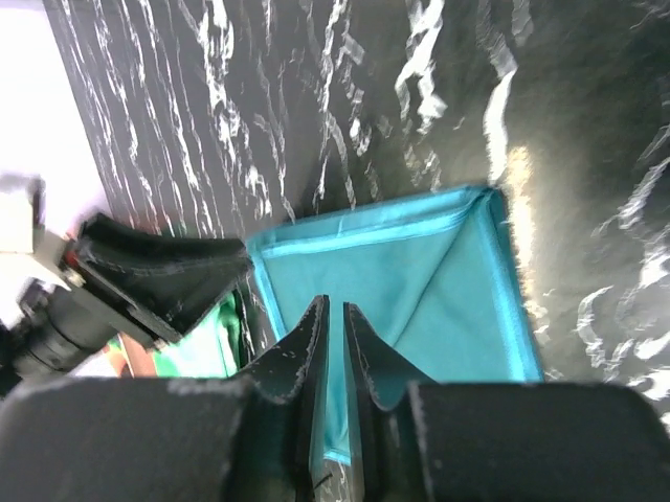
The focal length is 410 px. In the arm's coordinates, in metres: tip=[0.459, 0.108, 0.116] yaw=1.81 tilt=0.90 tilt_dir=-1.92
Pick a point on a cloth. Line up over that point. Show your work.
Cloth: pixel (424, 261)
Where the gripper would land: (477, 235)
Gap right in the picture ≈ -0.032 m
Gap up in the picture ≈ -0.025 m
Picture right, in the arm's axes = (cos(yaw), sin(yaw)) = (cos(1.81), sin(1.81)) = (-0.237, 0.972)
Picture up, in the arm's axes = (-sin(yaw), cos(yaw)) = (-0.972, -0.237)
Move = gap right × picture right + gap up × picture up = -0.032 × (-0.237, 0.972) + (-0.025) × (-0.972, -0.237) = (0.032, -0.025) m
Goal = tip + move = (0.459, 0.108) + (0.032, -0.025) = (0.491, 0.083) m
Length of the move = √(0.032² + (-0.025)²) = 0.041 m
Lined up before the move (within 0.02 m)? 0.041 ≥ 0.02, so no
